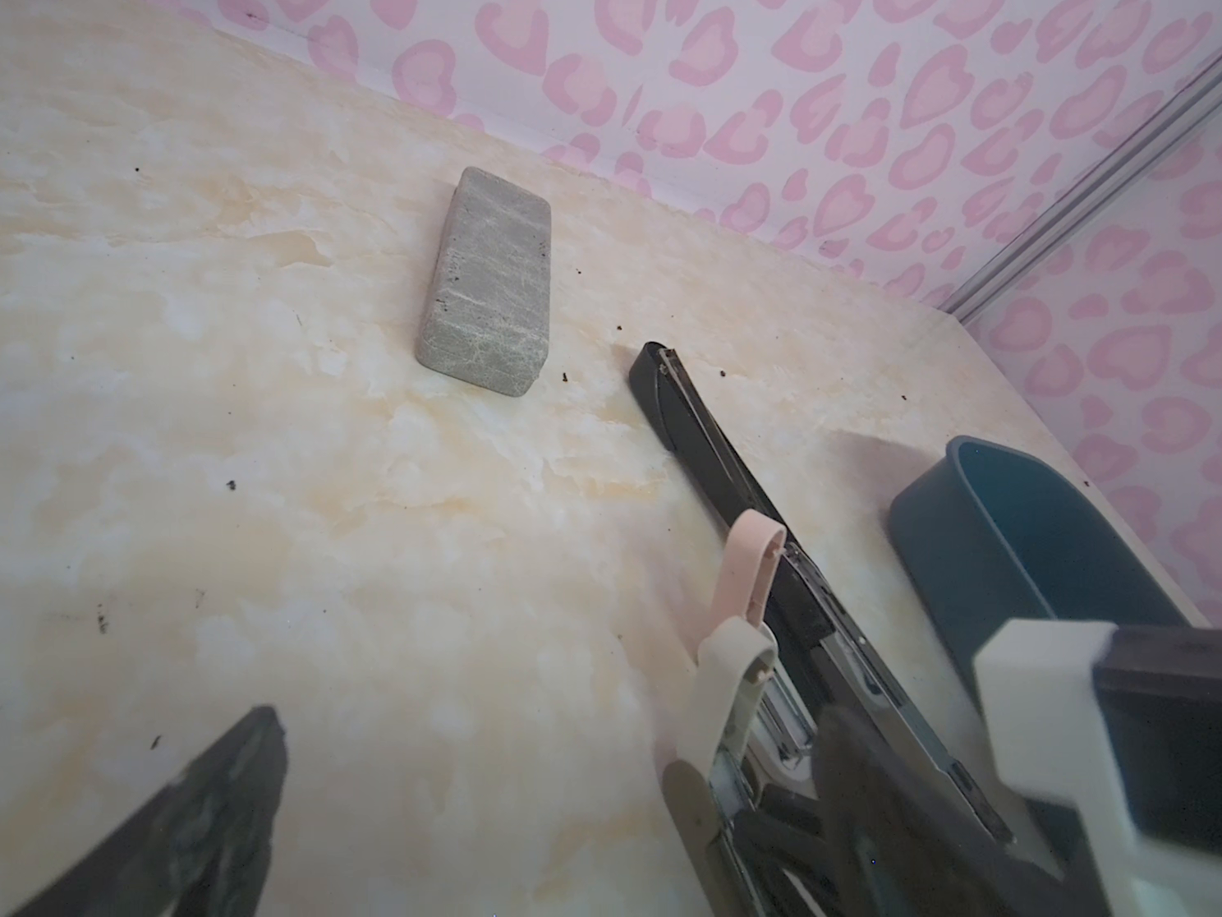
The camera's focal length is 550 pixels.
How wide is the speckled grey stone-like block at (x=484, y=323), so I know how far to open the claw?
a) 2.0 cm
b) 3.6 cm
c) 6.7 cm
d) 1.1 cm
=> c) 6.7 cm
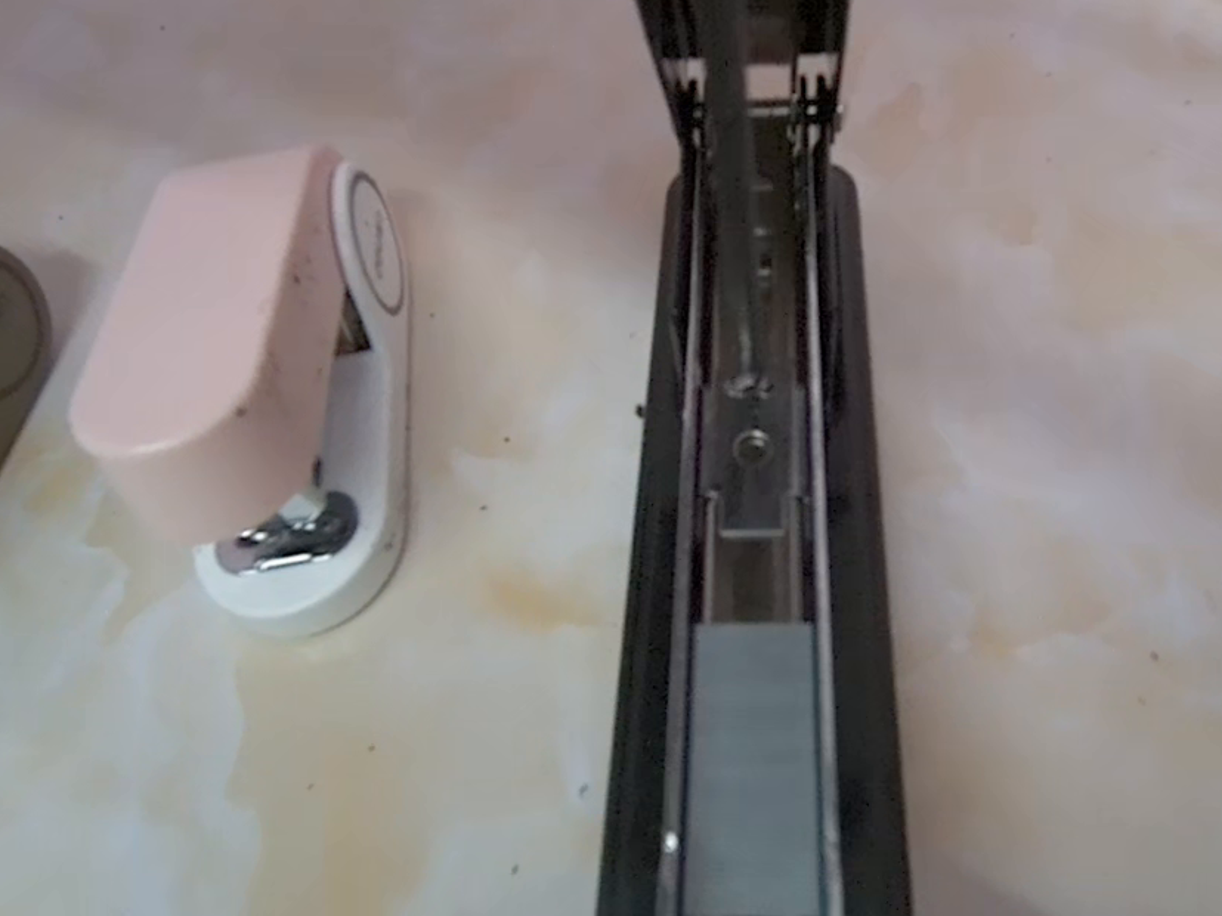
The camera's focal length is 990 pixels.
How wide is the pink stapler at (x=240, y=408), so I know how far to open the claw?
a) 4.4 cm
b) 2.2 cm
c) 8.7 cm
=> a) 4.4 cm
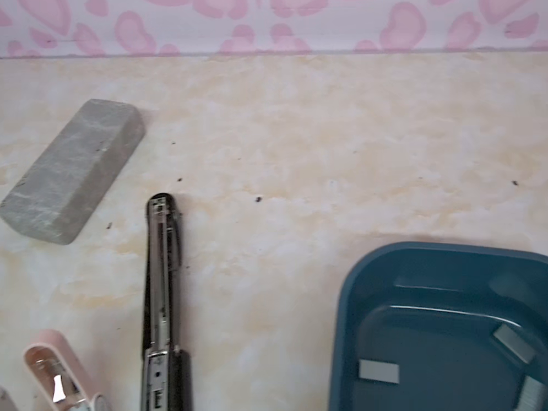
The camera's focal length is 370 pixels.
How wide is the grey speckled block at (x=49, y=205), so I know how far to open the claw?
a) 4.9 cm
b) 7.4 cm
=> b) 7.4 cm
